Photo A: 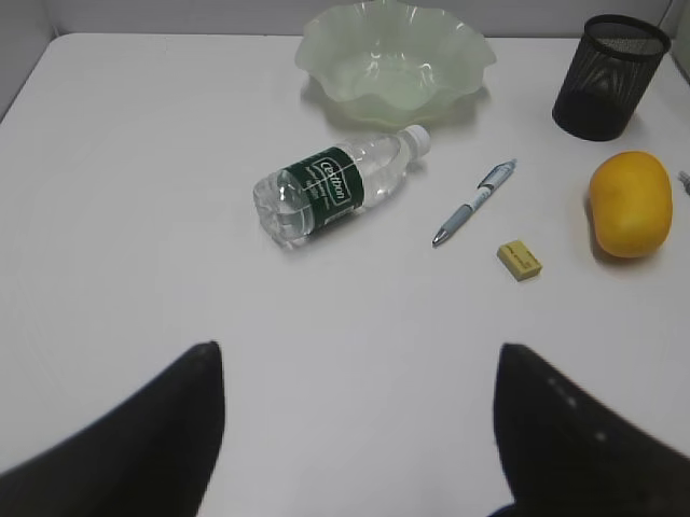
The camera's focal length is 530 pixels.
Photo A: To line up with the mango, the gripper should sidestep right.
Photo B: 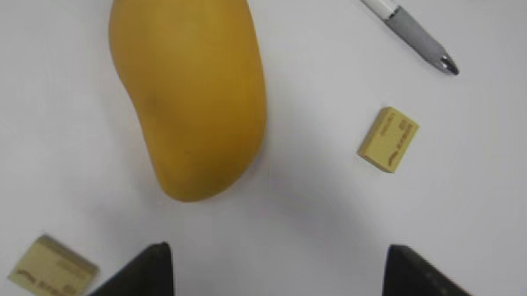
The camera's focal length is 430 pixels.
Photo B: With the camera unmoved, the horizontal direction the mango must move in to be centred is right.
